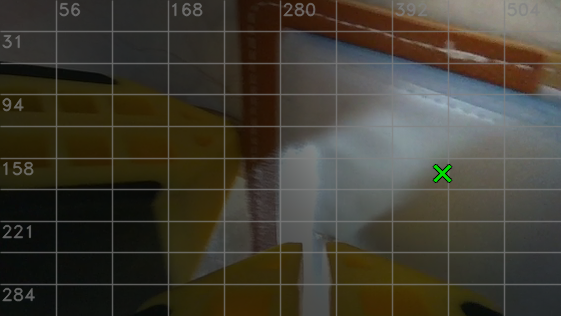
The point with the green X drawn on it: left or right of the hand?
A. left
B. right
B.

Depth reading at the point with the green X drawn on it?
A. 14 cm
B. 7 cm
B.

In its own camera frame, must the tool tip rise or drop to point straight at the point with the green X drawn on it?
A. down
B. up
B.

